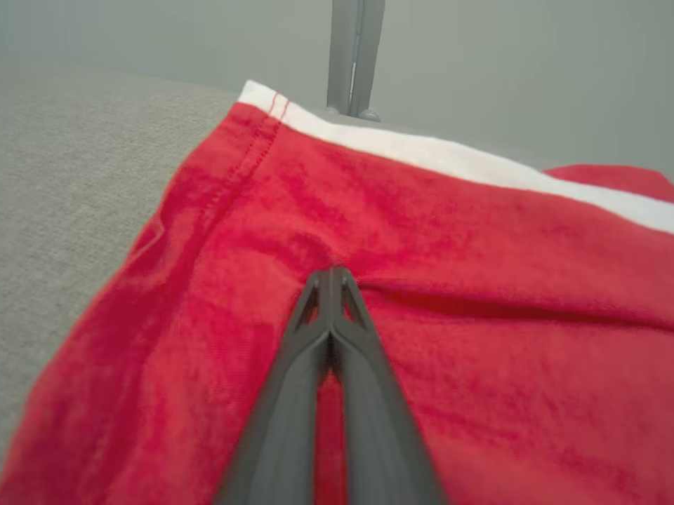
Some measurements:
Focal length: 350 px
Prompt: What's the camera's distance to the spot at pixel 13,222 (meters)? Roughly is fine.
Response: 0.14 meters or so.

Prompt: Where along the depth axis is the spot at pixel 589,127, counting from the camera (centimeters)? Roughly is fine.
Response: The depth is 51 centimeters.

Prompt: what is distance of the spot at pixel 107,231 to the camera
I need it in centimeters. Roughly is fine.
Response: About 14 centimeters.

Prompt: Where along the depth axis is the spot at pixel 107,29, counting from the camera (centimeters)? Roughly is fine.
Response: Roughly 59 centimeters from the viewpoint.

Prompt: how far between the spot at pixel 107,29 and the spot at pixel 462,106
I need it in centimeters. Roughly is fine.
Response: It comes to 64 centimeters.

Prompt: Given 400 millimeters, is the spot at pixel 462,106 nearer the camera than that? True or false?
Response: false

